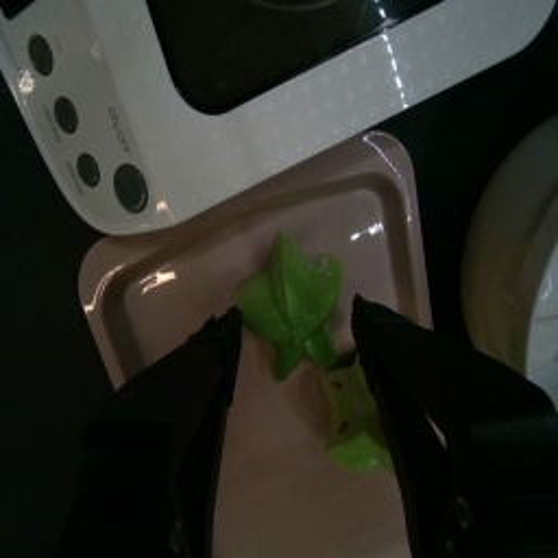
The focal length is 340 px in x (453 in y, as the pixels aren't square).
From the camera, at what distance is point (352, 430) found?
0.545 ft

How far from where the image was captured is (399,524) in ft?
0.716

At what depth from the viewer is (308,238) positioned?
0.564 feet

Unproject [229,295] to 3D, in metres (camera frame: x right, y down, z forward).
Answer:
(-0.026, 0.007, 0.175)

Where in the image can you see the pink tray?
(175, 306)

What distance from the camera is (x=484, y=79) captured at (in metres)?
0.165

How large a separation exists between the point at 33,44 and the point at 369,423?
0.176 metres

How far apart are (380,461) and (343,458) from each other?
0.058ft

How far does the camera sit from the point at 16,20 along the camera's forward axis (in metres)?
0.114

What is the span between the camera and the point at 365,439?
6.33 inches

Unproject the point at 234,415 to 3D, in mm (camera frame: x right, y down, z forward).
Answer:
(-26, 59, 194)

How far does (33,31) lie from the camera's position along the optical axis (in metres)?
0.114

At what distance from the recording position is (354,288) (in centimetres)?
18.0
